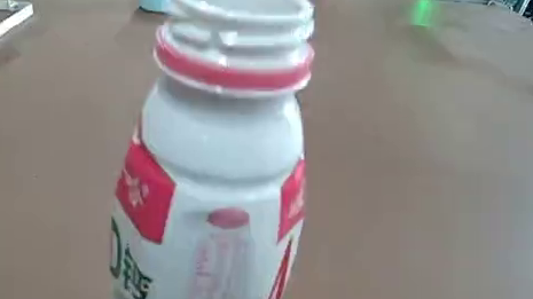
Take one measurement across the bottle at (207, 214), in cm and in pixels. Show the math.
True span ≈ 6.0 cm
Edge pixels: (114, 203), (302, 226)
Span in pixels = √((302 - 114)² + (226 - 203)²) = 189 px
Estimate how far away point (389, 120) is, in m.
0.512
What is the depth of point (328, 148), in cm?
44.6
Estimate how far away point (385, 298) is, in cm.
29.6
